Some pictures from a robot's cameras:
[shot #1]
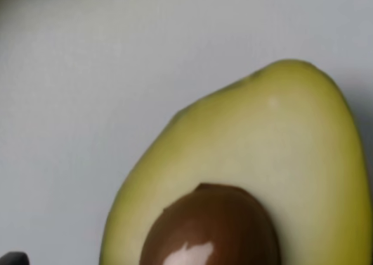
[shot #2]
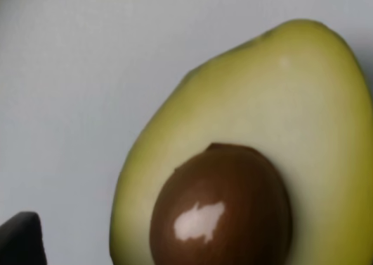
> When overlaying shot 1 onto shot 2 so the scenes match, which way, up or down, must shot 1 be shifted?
up
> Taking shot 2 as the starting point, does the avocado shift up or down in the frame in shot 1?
down
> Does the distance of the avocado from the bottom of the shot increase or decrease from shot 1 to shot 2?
increase
